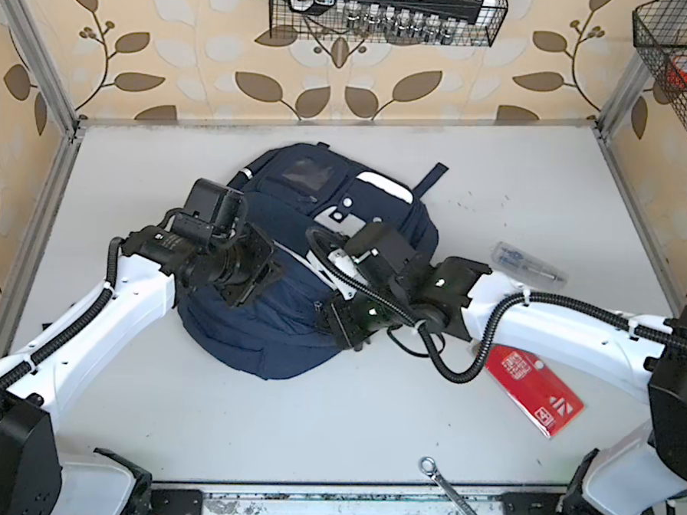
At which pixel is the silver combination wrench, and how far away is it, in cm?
(428, 467), 79.9 cm
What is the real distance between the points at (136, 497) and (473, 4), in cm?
79.2
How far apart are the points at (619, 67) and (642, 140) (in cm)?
16.1
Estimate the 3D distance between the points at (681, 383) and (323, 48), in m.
0.847
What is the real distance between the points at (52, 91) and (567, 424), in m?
1.130
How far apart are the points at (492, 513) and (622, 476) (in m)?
0.252
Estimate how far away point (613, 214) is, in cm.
108.5
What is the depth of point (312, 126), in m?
1.248
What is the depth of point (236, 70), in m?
1.163
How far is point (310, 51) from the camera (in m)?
1.124
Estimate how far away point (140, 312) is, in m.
0.537
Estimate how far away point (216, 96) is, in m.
1.219
